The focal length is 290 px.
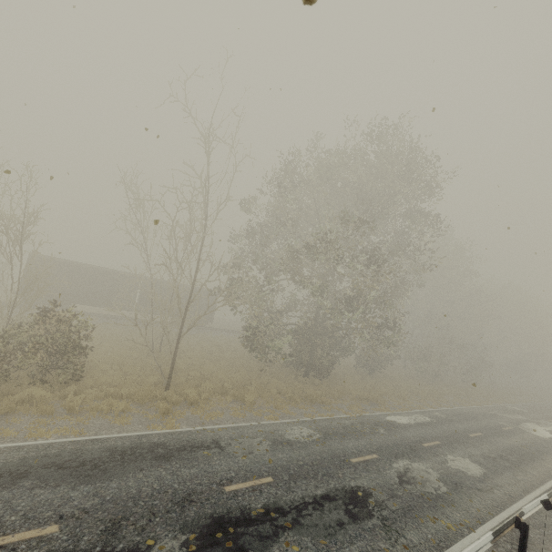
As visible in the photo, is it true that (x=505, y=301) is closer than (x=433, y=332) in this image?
No

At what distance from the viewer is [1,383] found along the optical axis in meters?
11.3

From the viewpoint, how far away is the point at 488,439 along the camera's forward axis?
16.1 metres

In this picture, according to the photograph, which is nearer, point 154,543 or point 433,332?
point 154,543

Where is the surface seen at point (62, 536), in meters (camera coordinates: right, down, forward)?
(-3.93, 4.78, 5.31)

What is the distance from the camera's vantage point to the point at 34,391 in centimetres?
1019

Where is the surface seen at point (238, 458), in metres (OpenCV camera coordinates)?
(-1.19, 5.74, 9.11)

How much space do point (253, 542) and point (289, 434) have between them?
5.83 m

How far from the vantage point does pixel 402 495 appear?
8928mm

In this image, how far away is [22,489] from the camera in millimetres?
6198

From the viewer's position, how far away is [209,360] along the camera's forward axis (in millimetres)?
22004

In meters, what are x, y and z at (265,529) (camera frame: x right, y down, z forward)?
(-0.24, 5.67, 6.47)

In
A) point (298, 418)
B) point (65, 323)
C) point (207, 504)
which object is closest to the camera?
point (207, 504)

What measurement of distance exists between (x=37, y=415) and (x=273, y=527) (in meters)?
8.60

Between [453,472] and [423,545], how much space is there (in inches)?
211

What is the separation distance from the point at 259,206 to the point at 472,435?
68.5 feet

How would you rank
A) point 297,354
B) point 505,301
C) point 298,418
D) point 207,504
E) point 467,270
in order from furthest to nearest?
point 505,301, point 467,270, point 297,354, point 298,418, point 207,504

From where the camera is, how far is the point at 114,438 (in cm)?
901

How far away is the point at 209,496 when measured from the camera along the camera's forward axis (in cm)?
711

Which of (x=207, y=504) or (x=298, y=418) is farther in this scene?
(x=298, y=418)

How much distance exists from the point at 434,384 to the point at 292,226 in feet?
83.2

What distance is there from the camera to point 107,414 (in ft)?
35.4
